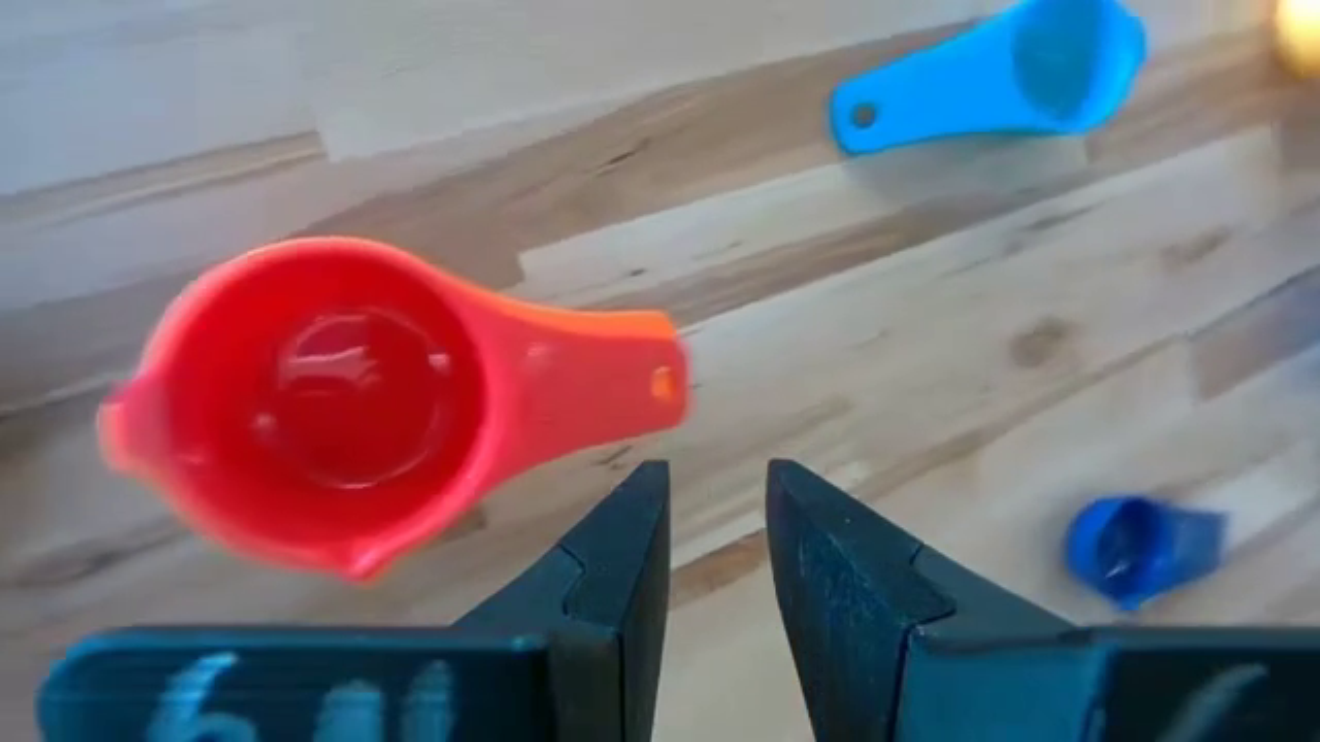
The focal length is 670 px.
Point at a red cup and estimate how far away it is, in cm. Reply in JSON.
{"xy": [351, 390], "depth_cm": 20.8}
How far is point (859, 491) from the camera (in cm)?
28.8
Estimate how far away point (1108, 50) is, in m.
0.28
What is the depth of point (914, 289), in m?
0.29
